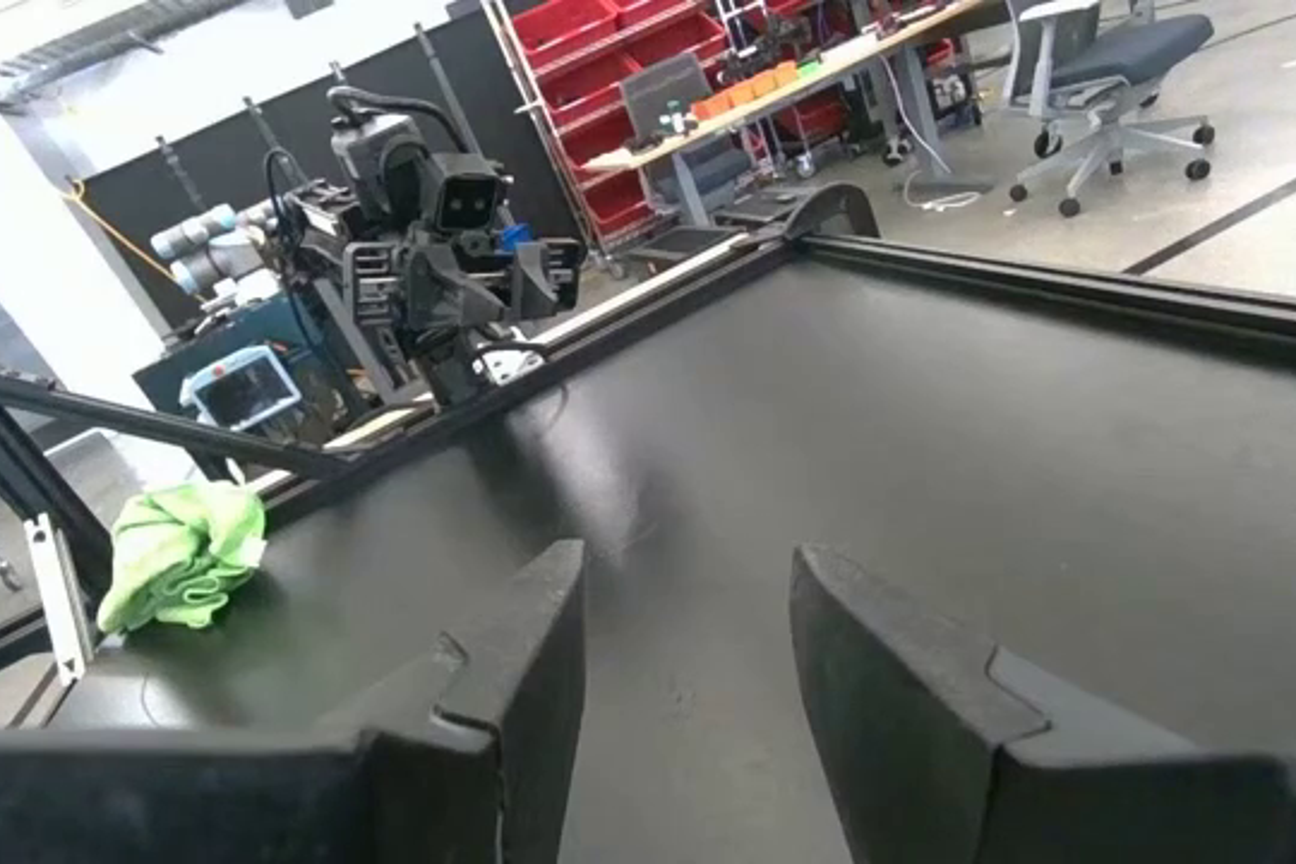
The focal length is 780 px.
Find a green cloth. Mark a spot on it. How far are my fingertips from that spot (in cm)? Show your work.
Where the fingertips would meet: at (696, 568), depth ~ 10.9 cm
Green cloth: at (190, 543), depth ~ 61.4 cm
Ahead = object depth - fingertip depth = 61.4 - 10.9 = 50.5 cm
Right of the fingertips ~ -35.2 cm
Down from the fingertips ~ 6.7 cm
Total distance = sqrt(ahead**2 + right**2 + down**2) = sqrt(50.5**2 + (-35.2)**2 + 6.7**2) = 61.9 cm
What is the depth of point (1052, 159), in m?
2.850
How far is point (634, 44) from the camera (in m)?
3.834
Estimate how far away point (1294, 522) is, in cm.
28.9
